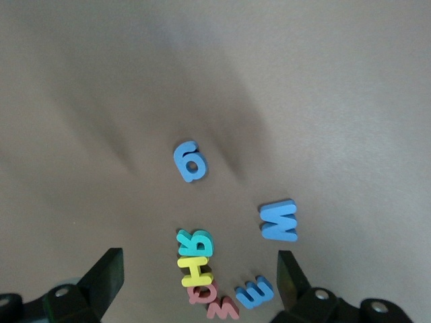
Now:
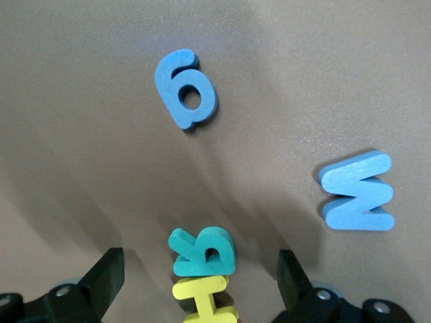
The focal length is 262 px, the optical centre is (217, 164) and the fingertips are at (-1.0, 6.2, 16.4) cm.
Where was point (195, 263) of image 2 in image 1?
[190, 249]
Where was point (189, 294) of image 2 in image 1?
[186, 265]
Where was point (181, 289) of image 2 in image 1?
[182, 262]
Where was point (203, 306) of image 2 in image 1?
[193, 271]
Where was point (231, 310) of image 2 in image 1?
[209, 275]
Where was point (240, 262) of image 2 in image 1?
[216, 250]
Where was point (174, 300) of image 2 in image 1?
[177, 267]
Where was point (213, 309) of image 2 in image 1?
[199, 274]
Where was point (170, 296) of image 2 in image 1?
[175, 265]
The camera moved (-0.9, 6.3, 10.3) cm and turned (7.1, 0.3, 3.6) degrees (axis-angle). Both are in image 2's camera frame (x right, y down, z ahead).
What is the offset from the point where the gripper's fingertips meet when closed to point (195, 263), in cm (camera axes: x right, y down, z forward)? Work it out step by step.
Match in image 1: (190, 249)
Lens distortion: small
With the camera's turn undone = (190, 249) rotated by (-7.1, -0.3, -3.6) degrees = (194, 288)
Disparity in y = 288 - 263 = 25 px
Pixels from centre = 288 - 164 = 124 px
Depth = (focal length · move down - pixels from centre · move ahead) / disparity = (262 · 6.3 - 124 · 10.3) / 25 = (1650.6 - 1277.2) / 25 = 373.4 / 25 = 14.9 cm
Right of the camera = (x - centre x) · depth / focal length = (195 - 217) · 14.9 / 262 = -1.3 cm
Down from the camera = (y - centre y) · depth / focal length = (263 - 164) · 14.9 / 262 = 5.6 cm
Offset = (right, down, depth) - fingertips = (-1.3, 5.6, 14.9) - (-1.0, 6.2, 16.4) = (-0.3, -0.6, -1.5) cm
Would the fingertips close on that exact spot? yes
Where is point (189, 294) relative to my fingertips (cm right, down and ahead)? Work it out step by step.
Match in image 1: (186, 265)
Lens distortion: small, but there's too little parallax to triangulate reliably
Depth ≈ 14.5 cm
Right of the camera = (x - centre x) · depth / focal length = (189 - 217) · 14.5 / 262 = -1.5 cm
Down from the camera = (y - centre y) · depth / focal length = (294 - 164) · 14.5 / 262 = 7.2 cm
Offset = (right, down, depth) - fingertips = (-1.5, 7.2, 14.5) - (-1.0, 6.2, 16.4) = (-0.5, 1.0, -1.9) cm
Would the fingertips close on that exact spot? yes
